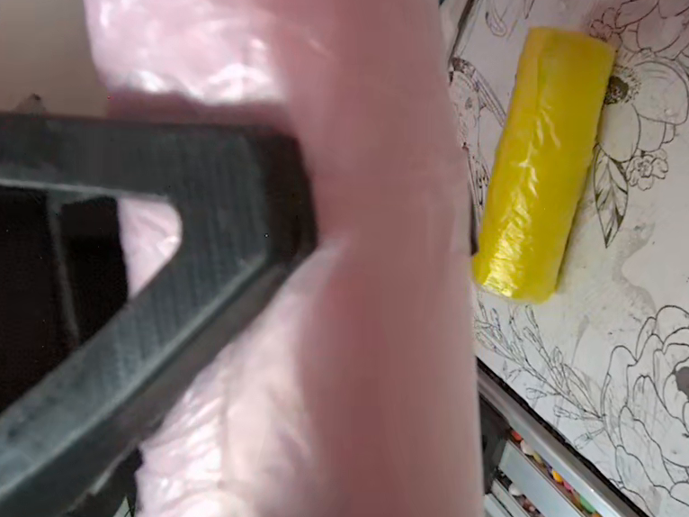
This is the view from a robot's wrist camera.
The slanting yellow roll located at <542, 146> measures 2.0 inches across.
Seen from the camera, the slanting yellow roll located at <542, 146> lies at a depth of 12.9 inches.
